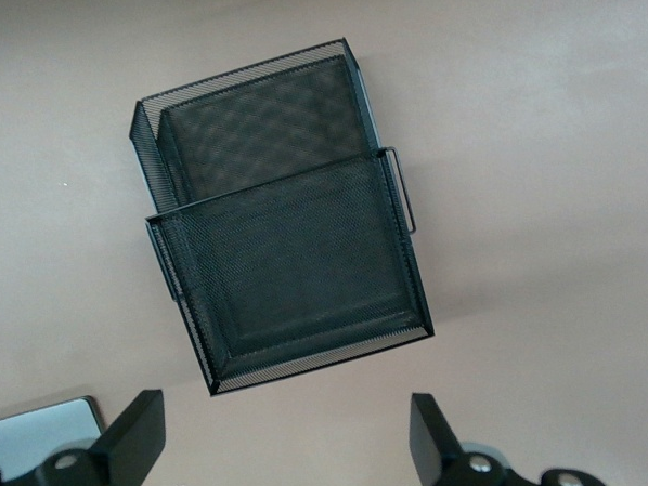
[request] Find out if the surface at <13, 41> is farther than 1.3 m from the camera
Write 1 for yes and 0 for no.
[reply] 0
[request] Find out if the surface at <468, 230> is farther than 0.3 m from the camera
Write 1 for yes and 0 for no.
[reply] 1
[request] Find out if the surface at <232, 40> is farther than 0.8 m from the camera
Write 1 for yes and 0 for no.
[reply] 0
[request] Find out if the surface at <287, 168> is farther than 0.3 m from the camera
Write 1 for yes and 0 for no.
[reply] 1
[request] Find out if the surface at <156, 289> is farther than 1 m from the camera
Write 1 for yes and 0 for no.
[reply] 0
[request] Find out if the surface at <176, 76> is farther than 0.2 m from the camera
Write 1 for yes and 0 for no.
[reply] 1
